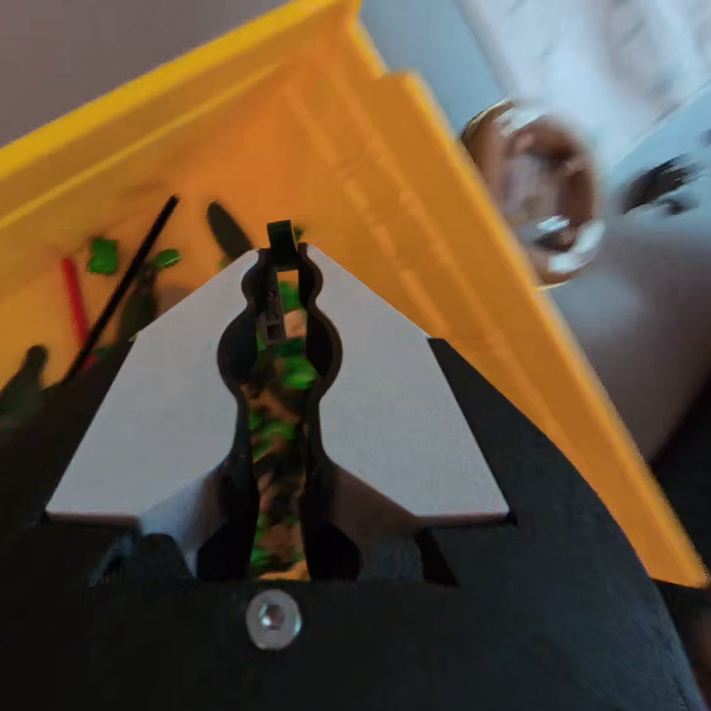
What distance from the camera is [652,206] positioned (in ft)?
1.29

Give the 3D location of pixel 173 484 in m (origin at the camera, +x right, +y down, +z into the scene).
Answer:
(-0.027, 0.018, 0.068)

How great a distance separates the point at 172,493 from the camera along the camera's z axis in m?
0.07

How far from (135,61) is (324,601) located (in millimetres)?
232

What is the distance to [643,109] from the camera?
379 mm

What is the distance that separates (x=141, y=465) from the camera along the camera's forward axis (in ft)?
0.23

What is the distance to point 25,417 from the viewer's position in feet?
0.56

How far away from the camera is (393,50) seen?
0.859 ft

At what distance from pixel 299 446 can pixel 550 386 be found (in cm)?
11.4

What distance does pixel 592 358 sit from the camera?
14.33 inches

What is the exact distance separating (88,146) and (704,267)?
482mm

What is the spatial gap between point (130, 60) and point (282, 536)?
23.5 cm

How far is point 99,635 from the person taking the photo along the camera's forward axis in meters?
0.05

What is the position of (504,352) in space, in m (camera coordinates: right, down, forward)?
(0.059, -0.003, 0.208)

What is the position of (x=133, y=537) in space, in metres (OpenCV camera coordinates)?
(-0.030, 0.024, 0.063)

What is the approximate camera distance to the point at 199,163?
0.630ft
